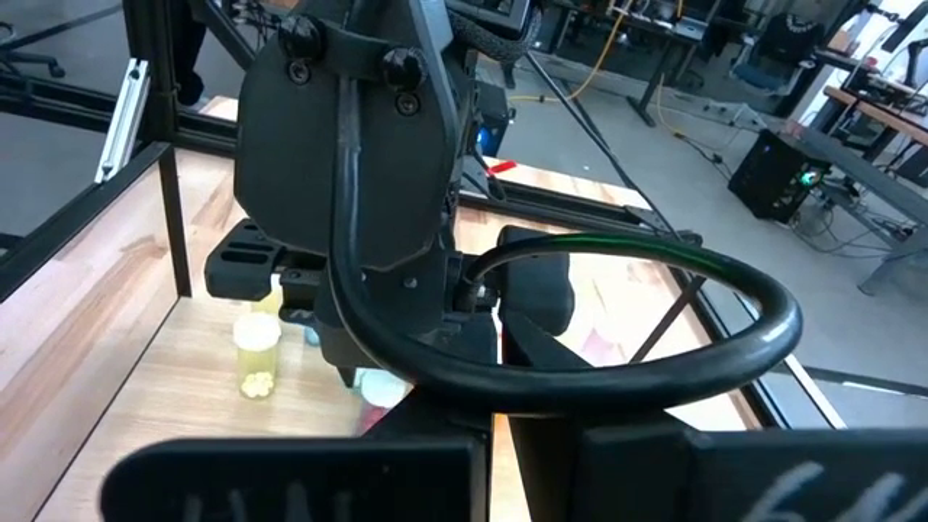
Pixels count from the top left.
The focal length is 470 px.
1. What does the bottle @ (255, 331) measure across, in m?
Probably around 0.024 m.
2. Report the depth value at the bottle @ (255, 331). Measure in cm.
The bottle @ (255, 331) sits about 29.2 cm away.
